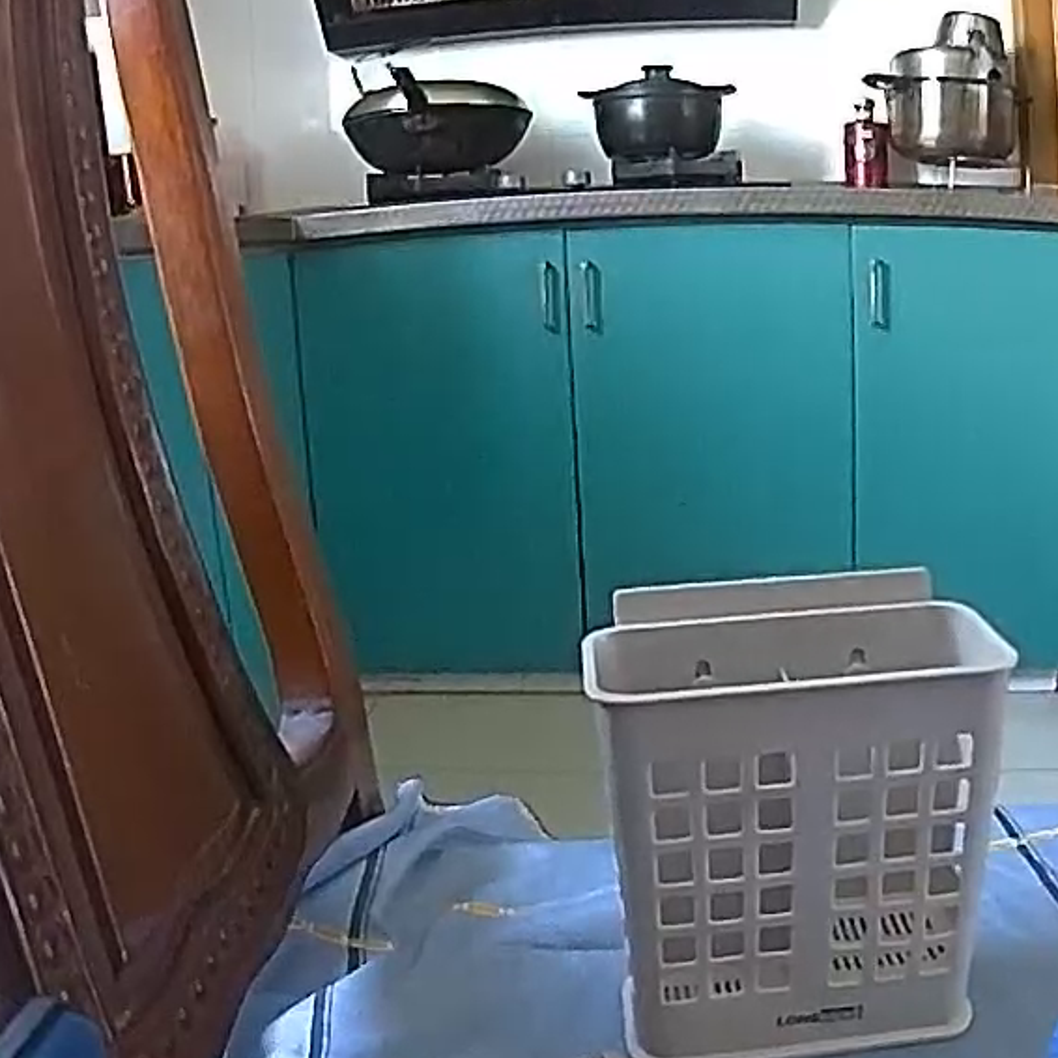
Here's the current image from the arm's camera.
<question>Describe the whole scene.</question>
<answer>A pale grey plastic basket with square holes stands on a blue cloth in a kitchen. Behind it are teal cabinets with a countertop holding a wok, a black pot and a shiny metal pot. A carved brown wooden chair back fills the left side.</answer>
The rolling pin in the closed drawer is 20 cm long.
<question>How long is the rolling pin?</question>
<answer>20 cm</answer>
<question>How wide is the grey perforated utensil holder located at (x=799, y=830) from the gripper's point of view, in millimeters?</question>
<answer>132</answer>
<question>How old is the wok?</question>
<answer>I can't tell the wok's age from a photo.</answer>
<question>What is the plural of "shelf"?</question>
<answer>Shelves</answer>
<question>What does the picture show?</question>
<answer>It shows a kitchen with a perforated plastic basket on a blue cloth in front of teal cabinets and a stove.</answer>
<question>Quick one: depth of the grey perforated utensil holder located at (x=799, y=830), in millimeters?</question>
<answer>378</answer>
